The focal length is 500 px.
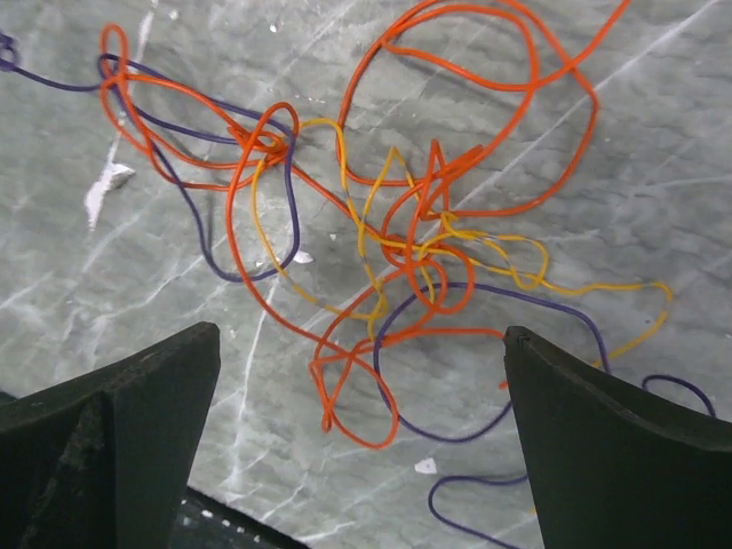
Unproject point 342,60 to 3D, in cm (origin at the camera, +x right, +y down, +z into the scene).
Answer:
(-0.8, -7.4, 17.0)

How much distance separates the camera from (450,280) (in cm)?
18.8

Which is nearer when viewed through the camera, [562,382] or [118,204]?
[562,382]

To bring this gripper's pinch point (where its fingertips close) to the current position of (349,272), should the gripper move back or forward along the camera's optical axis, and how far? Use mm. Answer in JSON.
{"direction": "forward", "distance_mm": 45}

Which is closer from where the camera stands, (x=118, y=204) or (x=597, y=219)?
(x=597, y=219)

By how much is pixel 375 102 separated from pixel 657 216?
10.6 cm

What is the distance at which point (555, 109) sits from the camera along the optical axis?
0.537 feet

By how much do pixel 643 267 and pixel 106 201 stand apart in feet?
0.682

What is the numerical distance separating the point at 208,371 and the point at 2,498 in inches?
2.98

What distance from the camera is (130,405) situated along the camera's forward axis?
0.319 feet

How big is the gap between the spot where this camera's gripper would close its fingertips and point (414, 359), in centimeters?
5.9

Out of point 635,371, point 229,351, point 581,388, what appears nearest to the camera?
point 581,388

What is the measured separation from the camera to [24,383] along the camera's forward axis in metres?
0.240

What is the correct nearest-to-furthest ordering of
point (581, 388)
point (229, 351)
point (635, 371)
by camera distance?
point (581, 388) → point (635, 371) → point (229, 351)

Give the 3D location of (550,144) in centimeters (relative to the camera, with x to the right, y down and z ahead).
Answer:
(6.3, -4.4, 16.7)

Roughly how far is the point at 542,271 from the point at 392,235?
0.057 m

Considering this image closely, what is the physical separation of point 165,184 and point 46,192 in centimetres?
5.4

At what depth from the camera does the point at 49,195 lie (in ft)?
0.675

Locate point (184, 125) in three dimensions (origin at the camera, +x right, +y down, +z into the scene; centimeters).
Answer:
(-6.8, -5.6, 18.7)

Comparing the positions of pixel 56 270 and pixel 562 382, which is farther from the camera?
pixel 56 270

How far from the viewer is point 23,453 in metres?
0.069

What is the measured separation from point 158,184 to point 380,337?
0.106m

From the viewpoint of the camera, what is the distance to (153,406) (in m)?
0.107

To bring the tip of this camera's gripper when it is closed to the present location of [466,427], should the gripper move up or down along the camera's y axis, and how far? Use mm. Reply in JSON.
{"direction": "down", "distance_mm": 46}

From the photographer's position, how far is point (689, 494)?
2.31 inches

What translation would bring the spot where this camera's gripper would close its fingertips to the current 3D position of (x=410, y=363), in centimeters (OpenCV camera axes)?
(2.0, 1.8, 5.3)

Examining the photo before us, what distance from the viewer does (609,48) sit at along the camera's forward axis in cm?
15.6
